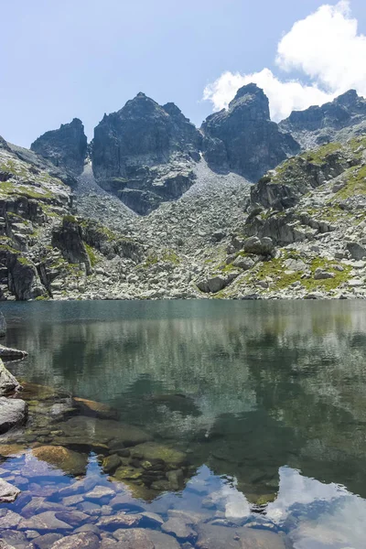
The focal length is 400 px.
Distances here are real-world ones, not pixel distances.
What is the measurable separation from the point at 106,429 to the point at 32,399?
1005 centimetres

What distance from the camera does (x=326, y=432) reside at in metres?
22.0

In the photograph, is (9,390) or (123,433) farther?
(9,390)

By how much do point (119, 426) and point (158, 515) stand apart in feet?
32.5

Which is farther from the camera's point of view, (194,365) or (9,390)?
(194,365)

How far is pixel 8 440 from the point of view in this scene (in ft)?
71.2

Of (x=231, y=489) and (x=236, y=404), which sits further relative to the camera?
(x=236, y=404)

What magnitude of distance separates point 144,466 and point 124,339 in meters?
43.5

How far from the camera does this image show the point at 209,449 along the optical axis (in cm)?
1989

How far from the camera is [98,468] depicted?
58.1 ft

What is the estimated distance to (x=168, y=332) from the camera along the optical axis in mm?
67062

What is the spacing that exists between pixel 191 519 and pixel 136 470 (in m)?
4.36

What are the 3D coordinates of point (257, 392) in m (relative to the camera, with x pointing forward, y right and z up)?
(30.73, 5.80, -9.14)

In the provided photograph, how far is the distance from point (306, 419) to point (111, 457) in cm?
1232

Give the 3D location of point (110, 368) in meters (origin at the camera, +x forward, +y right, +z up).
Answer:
(40.84, -7.52, -9.69)

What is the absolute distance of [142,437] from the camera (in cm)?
2130

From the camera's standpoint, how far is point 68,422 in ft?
80.2

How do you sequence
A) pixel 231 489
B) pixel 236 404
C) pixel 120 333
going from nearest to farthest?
1. pixel 231 489
2. pixel 236 404
3. pixel 120 333

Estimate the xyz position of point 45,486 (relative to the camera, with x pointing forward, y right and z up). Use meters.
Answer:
(16.03, -5.59, -8.59)

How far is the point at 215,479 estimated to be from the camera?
54.8 ft

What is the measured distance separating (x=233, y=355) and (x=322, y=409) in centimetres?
1944

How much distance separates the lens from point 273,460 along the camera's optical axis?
723 inches

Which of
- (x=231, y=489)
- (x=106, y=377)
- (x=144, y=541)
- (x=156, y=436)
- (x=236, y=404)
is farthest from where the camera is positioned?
(x=106, y=377)
